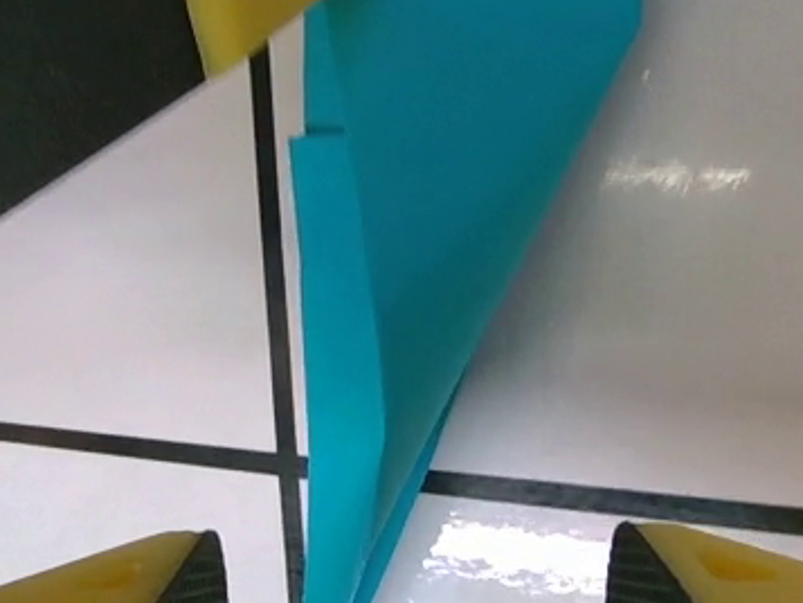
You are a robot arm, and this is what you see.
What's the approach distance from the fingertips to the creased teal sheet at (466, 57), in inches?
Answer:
Around 1.8 in.
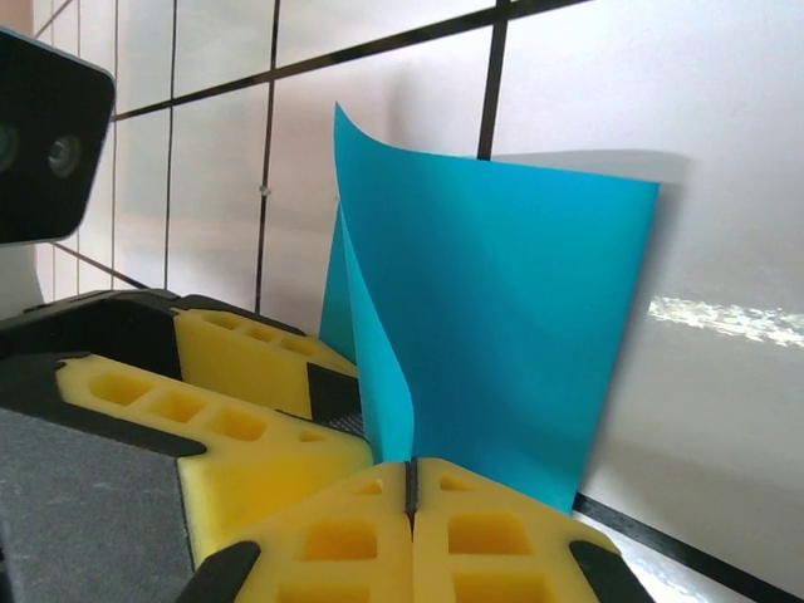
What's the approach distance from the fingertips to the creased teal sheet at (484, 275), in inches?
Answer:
Around 1.4 in.
